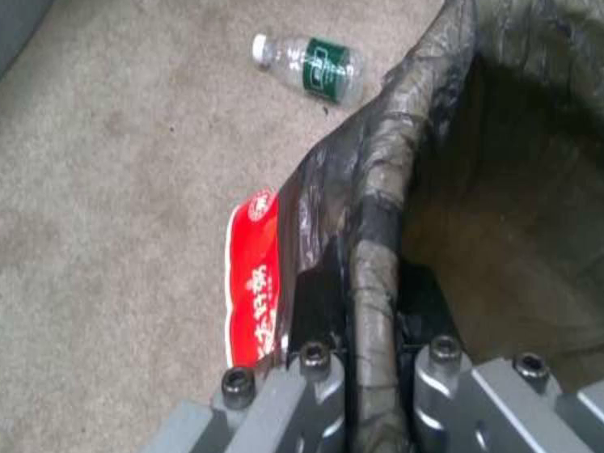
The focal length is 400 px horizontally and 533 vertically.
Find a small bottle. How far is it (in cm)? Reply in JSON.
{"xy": [325, 69], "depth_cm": 57.7}
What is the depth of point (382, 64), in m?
0.657
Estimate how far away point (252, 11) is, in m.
0.694
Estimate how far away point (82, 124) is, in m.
0.561
